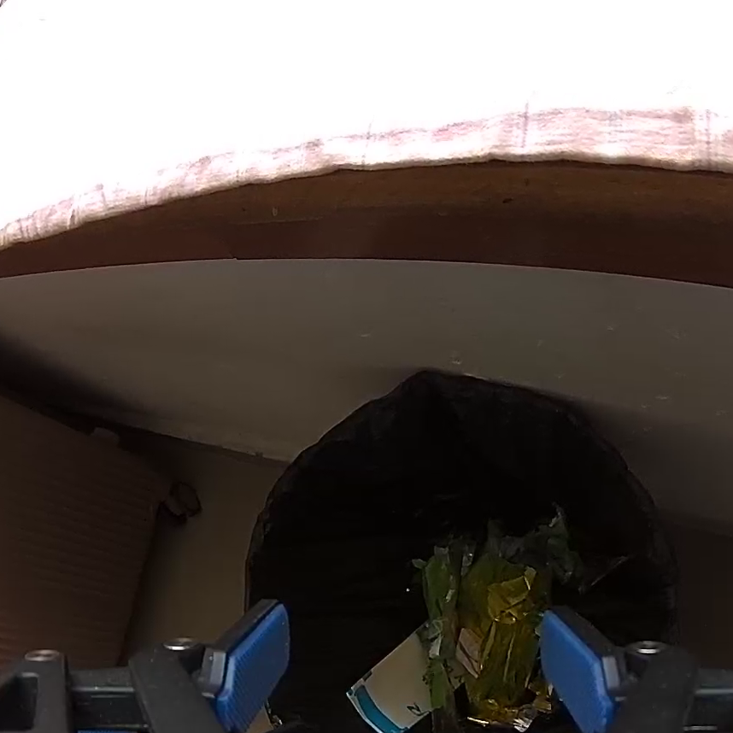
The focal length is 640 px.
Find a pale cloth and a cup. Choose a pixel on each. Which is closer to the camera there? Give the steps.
Pale cloth: at (429, 89), depth ≈ 14.9 cm
Cup: at (399, 687), depth ≈ 49.0 cm
Comparison: 14.9 < 49.0
Closer to the camera: pale cloth
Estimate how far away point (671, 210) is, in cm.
13.3
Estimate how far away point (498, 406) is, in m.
0.386
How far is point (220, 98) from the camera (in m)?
0.186
